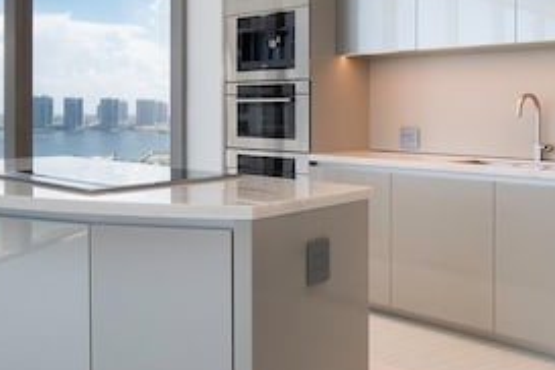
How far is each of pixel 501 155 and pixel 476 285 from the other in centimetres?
88

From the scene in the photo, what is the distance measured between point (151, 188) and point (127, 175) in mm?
319

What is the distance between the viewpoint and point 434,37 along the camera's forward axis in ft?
12.0

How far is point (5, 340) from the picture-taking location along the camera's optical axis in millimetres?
2116

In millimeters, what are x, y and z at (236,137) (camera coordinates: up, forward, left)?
(339, 4650, 265)

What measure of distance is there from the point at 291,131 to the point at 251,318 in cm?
257

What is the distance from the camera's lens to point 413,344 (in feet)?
11.0

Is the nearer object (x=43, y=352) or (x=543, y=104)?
(x=43, y=352)

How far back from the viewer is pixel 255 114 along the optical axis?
449 centimetres

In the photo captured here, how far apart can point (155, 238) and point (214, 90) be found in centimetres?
326

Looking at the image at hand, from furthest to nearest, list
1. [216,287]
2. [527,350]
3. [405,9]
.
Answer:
[405,9]
[527,350]
[216,287]

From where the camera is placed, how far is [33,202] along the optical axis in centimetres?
194

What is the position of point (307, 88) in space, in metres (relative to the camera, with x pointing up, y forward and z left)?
(0.61, 4.11, -0.20)

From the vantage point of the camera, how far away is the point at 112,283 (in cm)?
192

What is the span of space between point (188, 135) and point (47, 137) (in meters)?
1.20

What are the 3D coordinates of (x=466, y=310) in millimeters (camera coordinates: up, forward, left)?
(-648, 3356, -988)

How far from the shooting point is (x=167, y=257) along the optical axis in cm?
186

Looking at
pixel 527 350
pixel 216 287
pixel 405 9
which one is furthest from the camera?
pixel 405 9

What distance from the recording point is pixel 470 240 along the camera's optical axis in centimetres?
329

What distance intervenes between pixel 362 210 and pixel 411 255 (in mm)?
1557

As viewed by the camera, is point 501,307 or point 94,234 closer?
point 94,234

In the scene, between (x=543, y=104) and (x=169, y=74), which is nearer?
(x=543, y=104)

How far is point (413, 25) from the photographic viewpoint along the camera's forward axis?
3754mm
